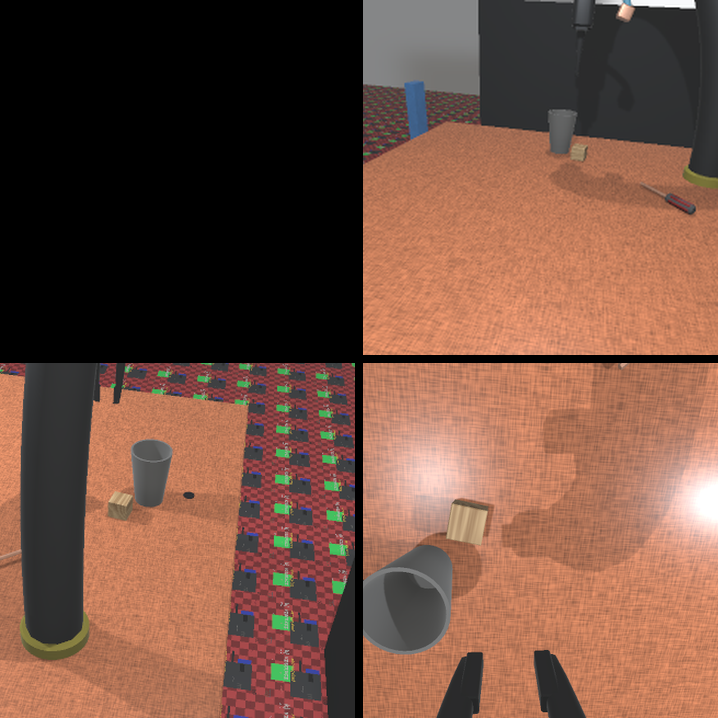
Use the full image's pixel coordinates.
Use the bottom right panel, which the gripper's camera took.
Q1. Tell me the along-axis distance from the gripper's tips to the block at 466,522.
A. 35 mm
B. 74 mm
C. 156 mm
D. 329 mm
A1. C. 156 mm

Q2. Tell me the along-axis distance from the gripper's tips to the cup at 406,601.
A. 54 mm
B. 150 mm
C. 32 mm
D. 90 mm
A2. B. 150 mm

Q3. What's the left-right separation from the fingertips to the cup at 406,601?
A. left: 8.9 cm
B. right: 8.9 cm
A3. A. left: 8.9 cm

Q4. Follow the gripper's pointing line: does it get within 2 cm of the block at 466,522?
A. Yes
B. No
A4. B. No

